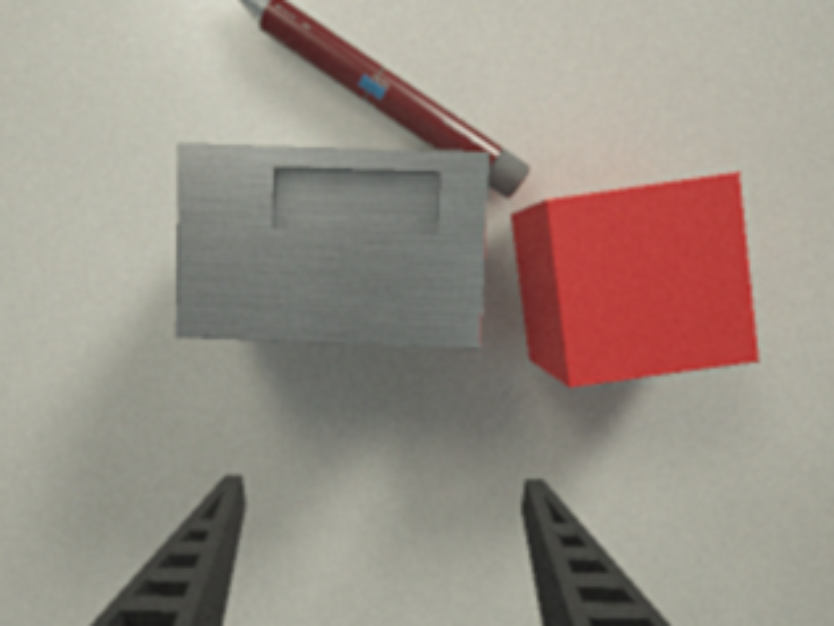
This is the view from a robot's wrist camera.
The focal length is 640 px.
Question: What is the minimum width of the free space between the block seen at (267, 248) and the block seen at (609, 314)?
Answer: About 2.1cm.

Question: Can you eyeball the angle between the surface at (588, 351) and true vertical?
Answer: About 90 deg.

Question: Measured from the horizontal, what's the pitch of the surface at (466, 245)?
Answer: About 0 deg.

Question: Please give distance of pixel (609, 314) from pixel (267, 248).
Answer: About 11.1cm.

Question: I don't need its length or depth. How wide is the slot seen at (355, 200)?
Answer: About 1.8cm.

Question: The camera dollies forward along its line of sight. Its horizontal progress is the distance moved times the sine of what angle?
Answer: About 5 deg.

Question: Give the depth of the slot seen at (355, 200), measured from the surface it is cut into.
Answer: About 0.5cm.

